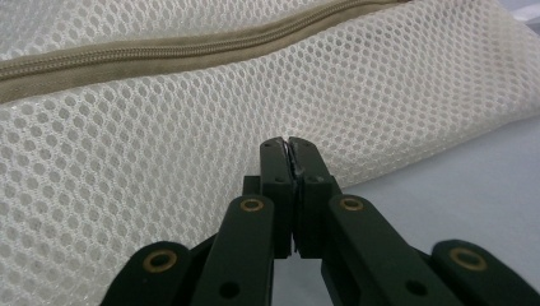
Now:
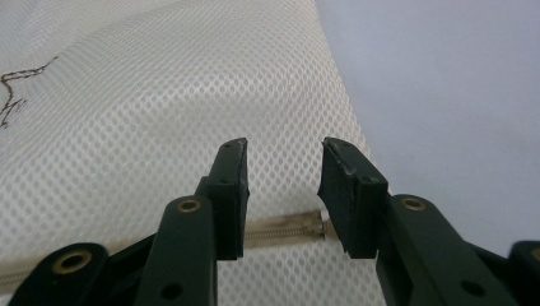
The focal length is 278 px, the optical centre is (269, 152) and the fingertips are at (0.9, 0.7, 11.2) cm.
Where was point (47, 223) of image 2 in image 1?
[55, 44]
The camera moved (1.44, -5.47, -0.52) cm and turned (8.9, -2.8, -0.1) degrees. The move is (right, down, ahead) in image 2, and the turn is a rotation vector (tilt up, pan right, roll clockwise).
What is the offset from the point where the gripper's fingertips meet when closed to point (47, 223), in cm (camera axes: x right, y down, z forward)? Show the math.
In image 1: (55, 44)
Lens distortion: small
Without the rotation = (55, 44) rotated by (-8.9, 2.8, 0.1) degrees = (85, 94)
Shift in y = 94 - 223 = -129 px
Pixels from centre = 94 - 152 = -58 px
Depth = (focal length * move down - pixels from centre * move ahead) / shift = (278 * (-5.47) - (-58) * (-0.52)) / (-129) = (-1520.66 - 30.16) / (-129) = -1550.82 / (-129) = 12.0 cm
Right of the camera = (x - centre x) * depth / focal length = (47 - 269) * 12.0 / 278 = -9.6 cm
Down from the camera = (y - centre y) * depth / focal length = (223 - 152) * 12.0 / 278 = 3.1 cm
Offset = (right, down, depth) - fingertips = (-9.6, 3.1, 12.0) - (0.9, 0.7, 11.2) = (-10.5, 2.4, 0.8) cm
Between the fingers? no
